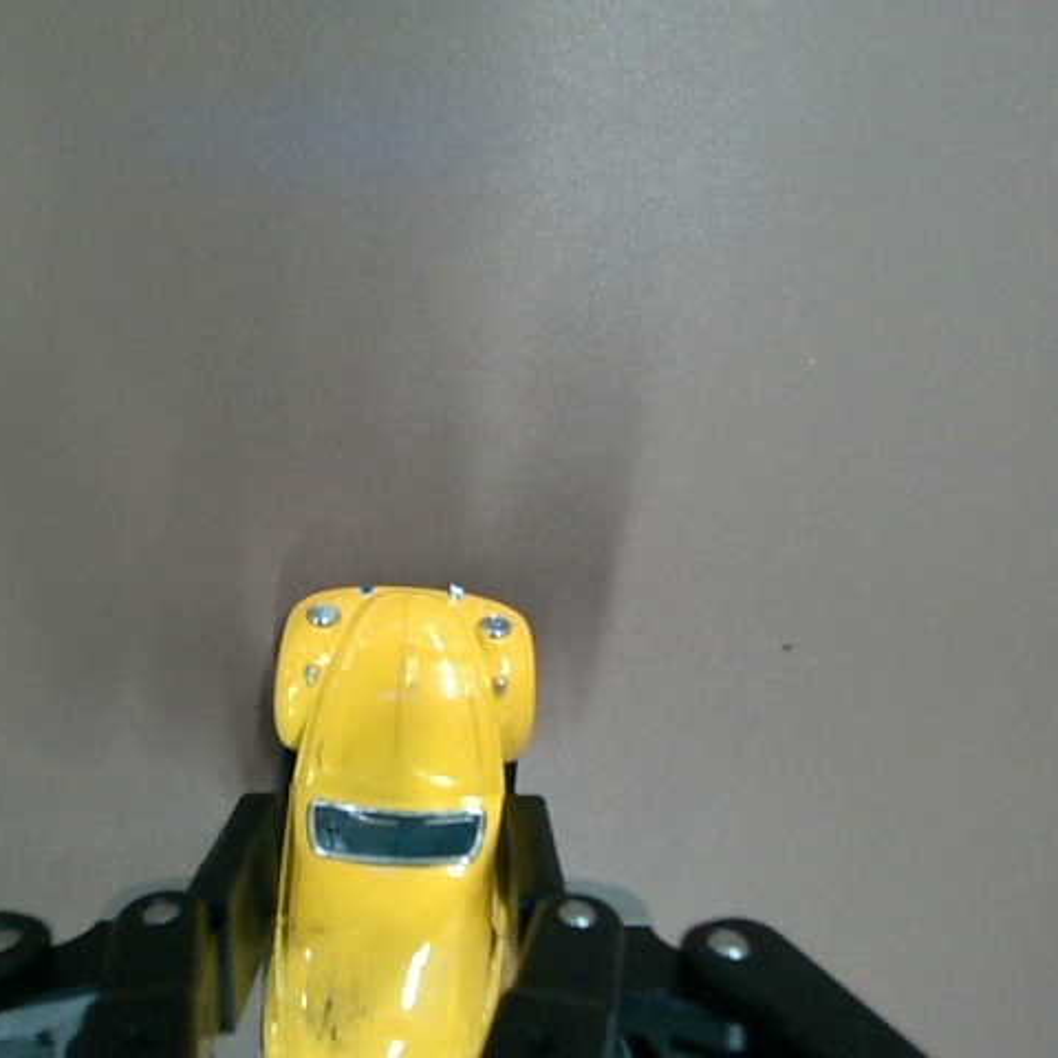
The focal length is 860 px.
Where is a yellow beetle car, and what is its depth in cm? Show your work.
Location: (406, 684)
Endpoints: (288, 820), (499, 827)
Size in pixels = √((499 - 288)² + (827 - 820)²) = 211 px
Real size ≈ 3.4 cm
Depth = focal length · real size / size in pixels = 860 · 3.4 / 211 = 13.9 cm
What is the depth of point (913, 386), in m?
0.17
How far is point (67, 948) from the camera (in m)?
0.12
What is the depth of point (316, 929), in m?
0.13
